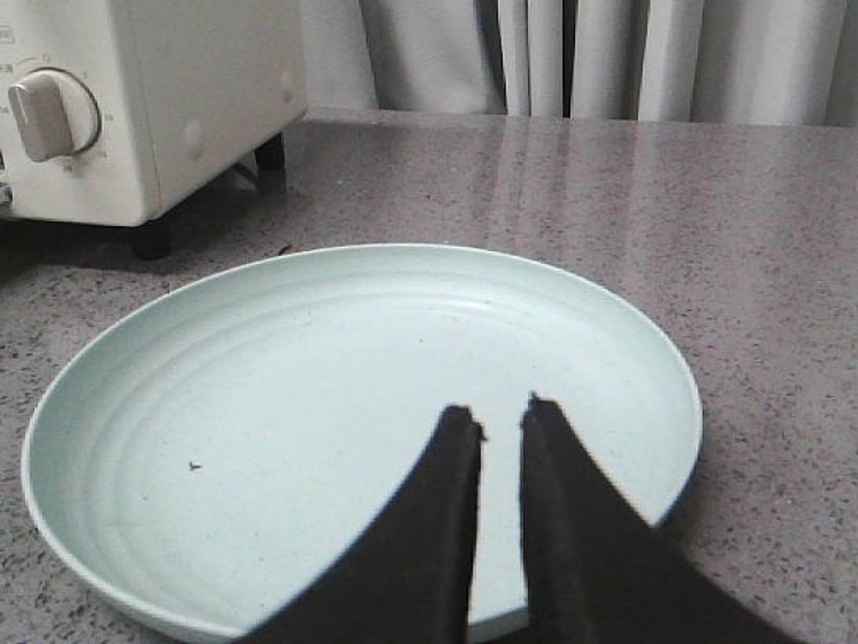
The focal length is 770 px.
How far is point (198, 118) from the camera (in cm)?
37.5
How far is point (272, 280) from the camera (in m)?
0.321
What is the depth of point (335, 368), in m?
0.290
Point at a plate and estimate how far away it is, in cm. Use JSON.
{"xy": [214, 448], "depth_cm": 24.7}
